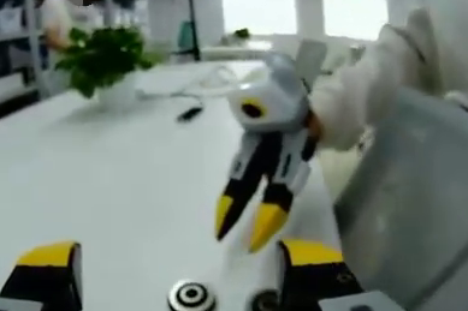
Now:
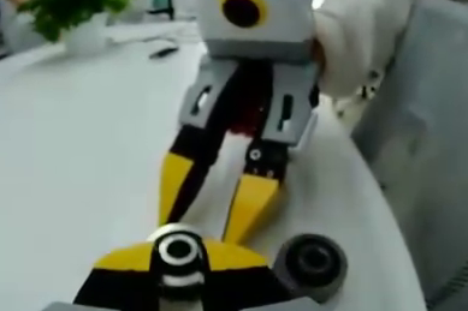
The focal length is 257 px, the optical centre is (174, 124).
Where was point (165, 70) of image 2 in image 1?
[192, 131]
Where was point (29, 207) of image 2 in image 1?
[93, 262]
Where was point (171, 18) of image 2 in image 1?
[197, 59]
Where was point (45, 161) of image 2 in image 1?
[99, 227]
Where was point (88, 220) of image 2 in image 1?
[135, 273]
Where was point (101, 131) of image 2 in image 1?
[140, 202]
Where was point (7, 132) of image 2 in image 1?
[62, 196]
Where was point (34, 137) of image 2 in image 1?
[86, 204]
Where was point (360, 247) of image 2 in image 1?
hidden
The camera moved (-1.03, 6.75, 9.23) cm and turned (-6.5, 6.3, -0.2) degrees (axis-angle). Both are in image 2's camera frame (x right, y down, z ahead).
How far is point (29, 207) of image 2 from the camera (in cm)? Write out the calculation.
Same point in image 1: (93, 262)
Lens distortion: too large to triangulate
Estimated depth ≈ 17.3 cm
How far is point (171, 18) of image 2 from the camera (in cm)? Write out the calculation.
Same point in image 1: (197, 59)
Lens distortion: too large to triangulate
Estimated depth ≈ 202.4 cm
